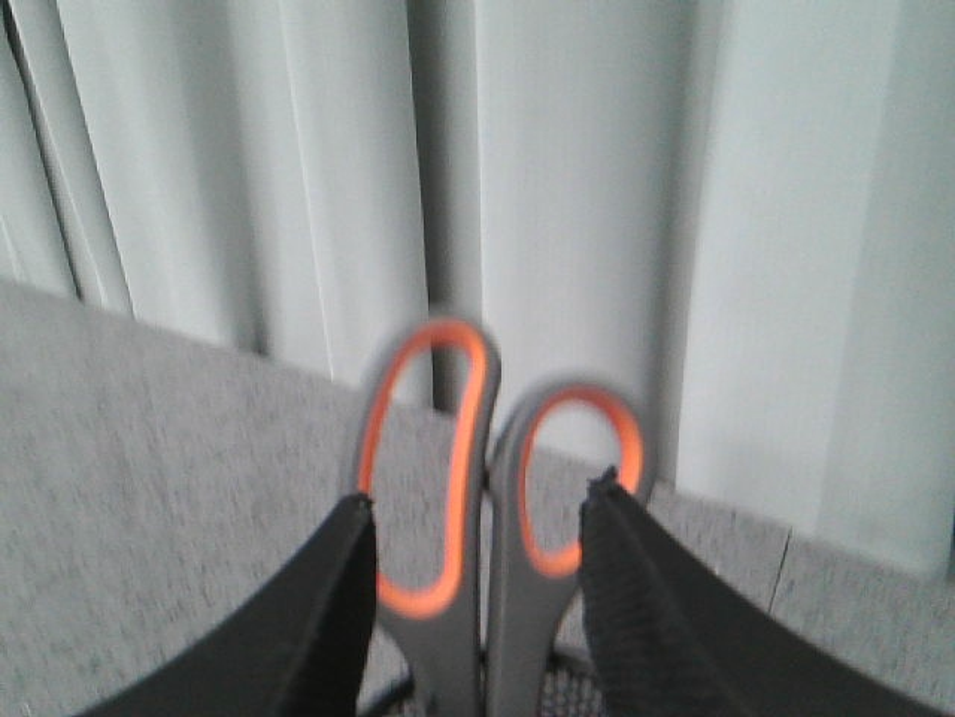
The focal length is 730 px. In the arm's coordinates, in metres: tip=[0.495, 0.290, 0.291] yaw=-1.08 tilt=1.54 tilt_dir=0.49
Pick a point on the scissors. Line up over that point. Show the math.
Scissors: pixel (433, 620)
Where the gripper would land: below the image
Error right in the image ≈ -0.013 m
Error up in the image ≈ 0.034 m
Image right, in the arm's axes = (cos(yaw), sin(yaw)) = (cos(-1.08), sin(-1.08)) = (0.471, -0.882)
Image up, in the arm's axes = (-sin(yaw), cos(yaw)) = (0.882, 0.471)
Move = error right × image right + error up × image up = -0.013 × (0.471, -0.882) + 0.034 × (0.882, 0.471) = (0.024, 0.027) m
New position = tip + move = (0.495, 0.290) + (0.024, 0.027) = (0.519, 0.317) m
Distance to move = √(0.024² + 0.027²) = 0.036 m
Lined up before moving (within 0.02 m)? 0.036 ≥ 0.02, so no
